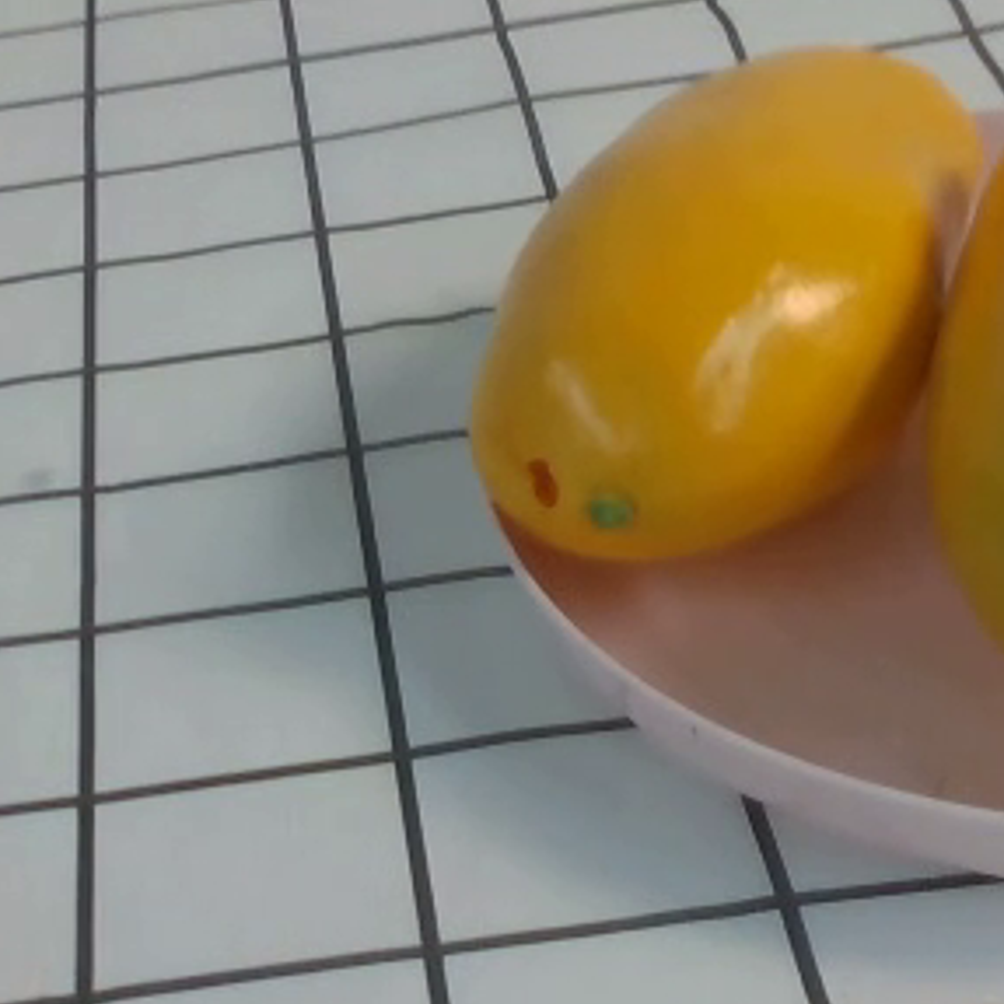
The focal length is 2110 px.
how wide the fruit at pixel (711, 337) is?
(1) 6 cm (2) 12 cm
1

